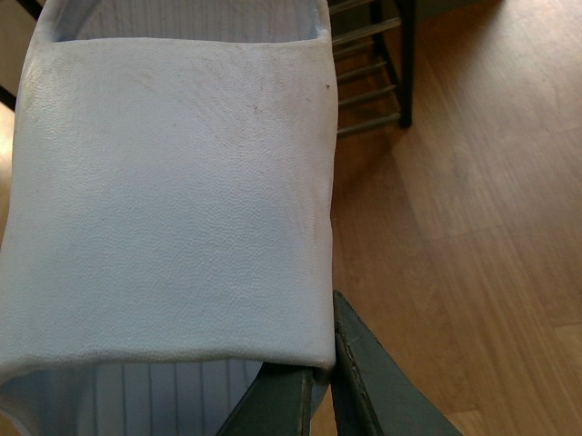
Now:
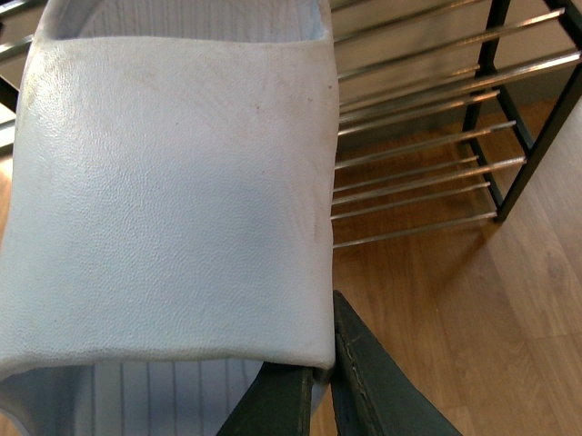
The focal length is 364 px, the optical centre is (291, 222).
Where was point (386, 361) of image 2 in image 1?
on the gripper
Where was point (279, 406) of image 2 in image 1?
on the gripper
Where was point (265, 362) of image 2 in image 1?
on the gripper
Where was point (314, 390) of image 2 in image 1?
on the gripper
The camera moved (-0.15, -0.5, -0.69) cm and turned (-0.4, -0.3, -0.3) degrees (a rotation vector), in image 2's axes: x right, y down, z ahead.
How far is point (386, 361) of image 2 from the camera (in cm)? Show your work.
Match in image 1: it moves with the camera, so can't triangulate
Estimated depth ≈ 7.0 cm
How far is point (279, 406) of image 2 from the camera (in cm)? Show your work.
Match in image 1: it moves with the camera, so can't triangulate
Estimated depth ≈ 5.9 cm
